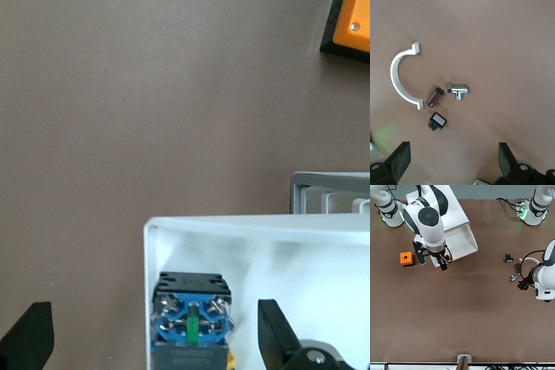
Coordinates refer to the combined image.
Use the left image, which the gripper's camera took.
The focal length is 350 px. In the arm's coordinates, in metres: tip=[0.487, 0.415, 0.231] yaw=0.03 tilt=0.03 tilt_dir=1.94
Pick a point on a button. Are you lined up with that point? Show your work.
Button: pixel (193, 322)
Spot straight below the gripper: (155, 306)
Offset right in the image ≈ 0.017 m
Offset up in the image ≈ -0.002 m
Image right, in the arm's axes = (cos(yaw), sin(yaw)) = (cos(0.03), sin(0.03)) = (1.000, 0.030)
Image up, in the arm's axes = (-sin(yaw), cos(yaw)) = (-0.030, 1.000)
Move = offset right × image right + offset up × image up = 0.017 × (1.000, 0.030) + (-0.002) × (-0.030, 1.000) = (0.017, -0.001) m
Target = tip + move = (0.487, 0.415) + (0.017, -0.001) = (0.504, 0.414) m
Distance to move = √(0.017² + (-0.001)²) = 0.017 m
Lined up (within 0.02 m)? 0.017 < 0.02, so yes
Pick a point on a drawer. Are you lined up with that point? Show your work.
Drawer: pixel (294, 232)
Spot straight below the gripper: (155, 306)
Offset right in the image ≈ 0.061 m
Offset up in the image ≈ 0.037 m
Image right, in the arm's axes = (cos(yaw), sin(yaw)) = (cos(0.03), sin(0.03)) = (1.000, 0.030)
Image up, in the arm's axes = (-sin(yaw), cos(yaw)) = (-0.030, 1.000)
Move = offset right × image right + offset up × image up = 0.061 × (1.000, 0.030) + 0.037 × (-0.030, 1.000) = (0.060, 0.039) m
Target = tip + move = (0.487, 0.415) + (0.060, 0.039) = (0.547, 0.454) m
Distance to move = √(0.060² + 0.039²) = 0.072 m
Lined up (within 0.02 m)? 0.072 ≥ 0.02, so no
